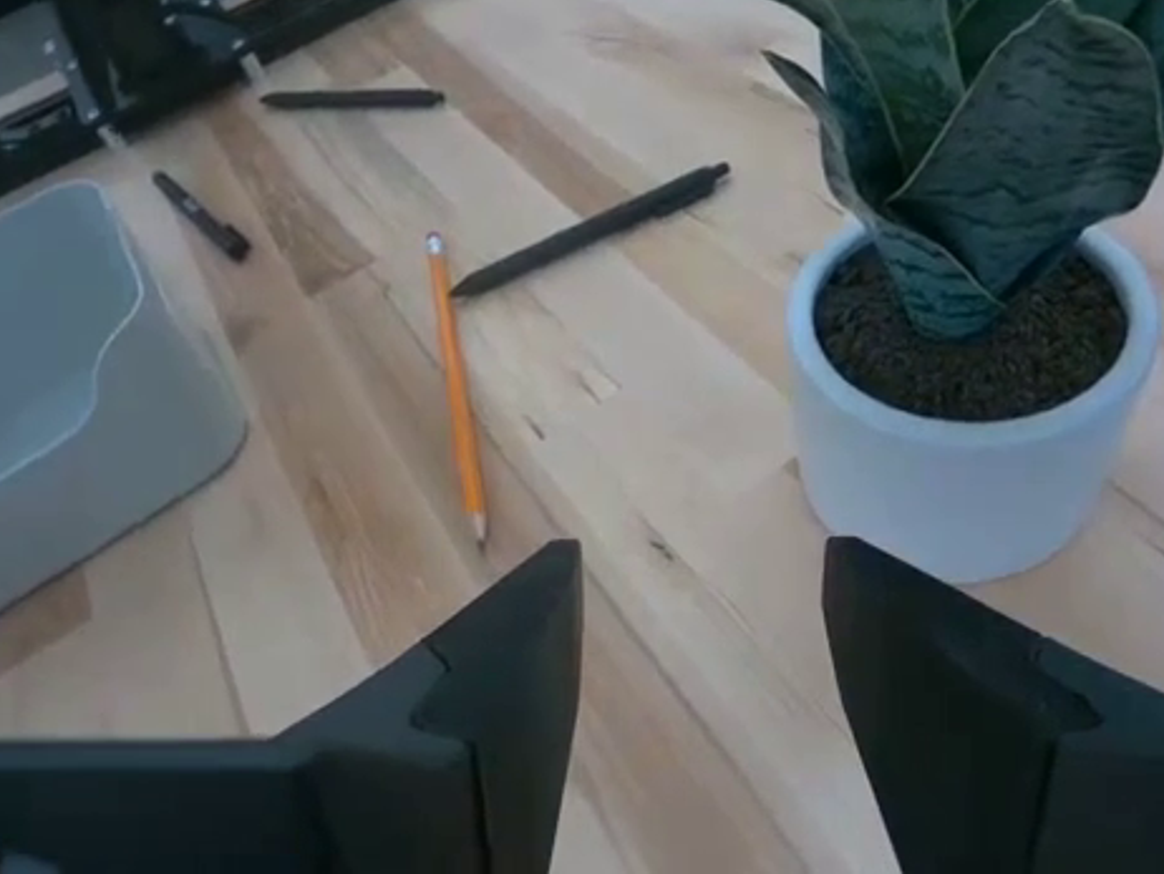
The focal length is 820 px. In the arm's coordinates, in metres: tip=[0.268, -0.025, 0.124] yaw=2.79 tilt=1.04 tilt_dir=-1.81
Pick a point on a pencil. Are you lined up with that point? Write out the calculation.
Pencil: at (462, 421)
Going straight down, the gripper lands at: (772, 824)
Error right in the picture ≈ -0.109 m
Error up in the picture ≈ 0.154 m
Picture right, in the arm's axes = (cos(yaw), sin(yaw)) = (cos(2.79), sin(2.79)) = (-0.939, 0.344)
Picture up, in the arm's axes = (-sin(yaw), cos(yaw)) = (-0.344, -0.939)
Move = error right * picture right + error up * picture up = -0.109 * (-0.939, 0.344) + 0.154 * (-0.344, -0.939) = (0.049, -0.182) m
Goal = tip + move = (0.268, -0.025) + (0.049, -0.182) = (0.317, -0.207) m
Distance to move = sqrt(0.049^2 + (-0.182)^2) = 0.188 m
Lined up (within 0.02 m)? 0.188 >= 0.02, so no
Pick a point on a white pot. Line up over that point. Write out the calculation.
White pot: at (966, 494)
Going straight down, the gripper lands at: (772, 824)
Error right in the picture ≈ 0.060 m
Error up in the picture ≈ 0.066 m
Picture right, in the arm's axes = (cos(yaw), sin(yaw)) = (cos(2.79), sin(2.79)) = (-0.939, 0.344)
Picture up, in the arm's axes = (-sin(yaw), cos(yaw)) = (-0.344, -0.939)
Move = error right * picture right + error up * picture up = 0.060 * (-0.939, 0.344) + 0.066 * (-0.344, -0.939) = (-0.079, -0.041) m
Goal = tip + move = (0.268, -0.025) + (-0.079, -0.041) = (0.189, -0.066) m
Distance to move = sqrt((-0.079)^2 + (-0.041)^2) = 0.089 m
Lined up before the move (within 0.02 m)? 0.089 >= 0.02, so no
